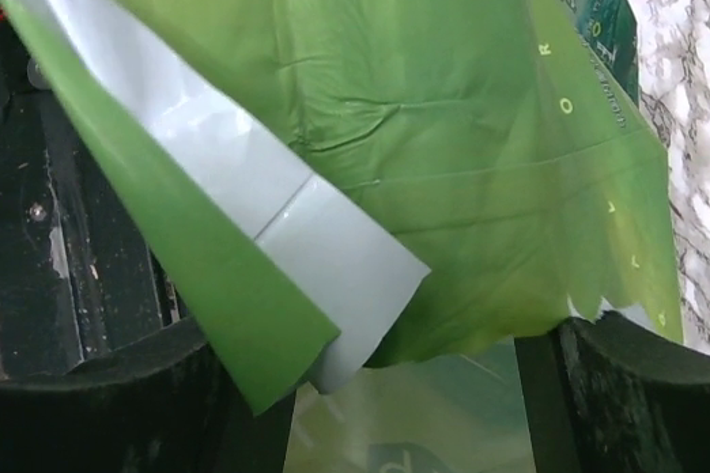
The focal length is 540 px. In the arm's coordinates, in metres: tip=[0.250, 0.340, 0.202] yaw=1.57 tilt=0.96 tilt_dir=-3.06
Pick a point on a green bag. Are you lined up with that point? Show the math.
Green bag: at (359, 2)
Where the gripper would land, going straight down: (408, 262)
Offset right in the image: about 0.004 m
Offset up in the image: about 0.043 m
Image right, in the arm's axes = (cos(yaw), sin(yaw)) = (cos(1.57), sin(1.57)) = (0.001, 1.000)
Image up, in the arm's axes = (-sin(yaw), cos(yaw)) = (-1.000, 0.001)
Move = offset right * image right + offset up * image up = 0.004 * (0.001, 1.000) + 0.043 * (-1.000, 0.001) = (-0.043, 0.004) m
Goal = tip + move = (0.250, 0.340) + (-0.043, 0.004) = (0.207, 0.344) m
Distance to move = sqrt((-0.043)^2 + 0.004^2) = 0.043 m
Lined up (within 0.02 m)? 0.043 >= 0.02, so no
